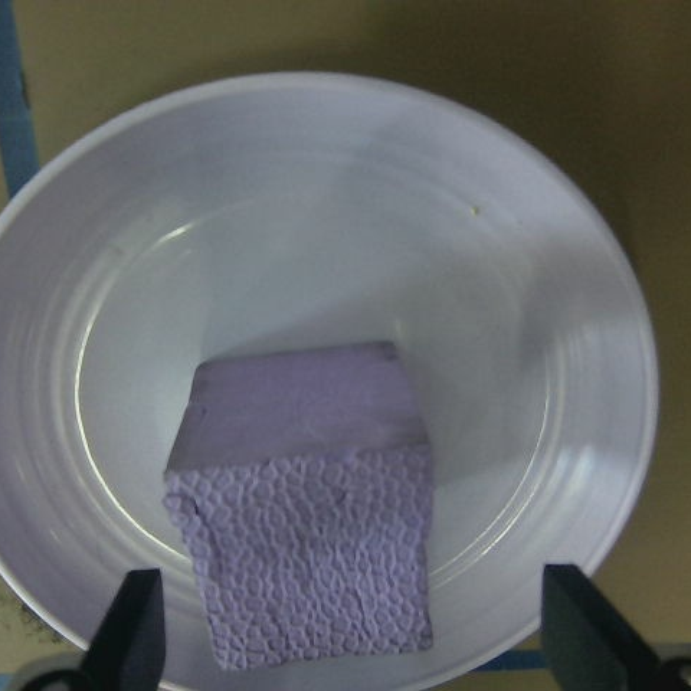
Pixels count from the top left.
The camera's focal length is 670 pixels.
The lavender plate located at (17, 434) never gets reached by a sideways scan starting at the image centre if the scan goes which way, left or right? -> right
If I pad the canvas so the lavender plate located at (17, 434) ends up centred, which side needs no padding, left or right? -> right
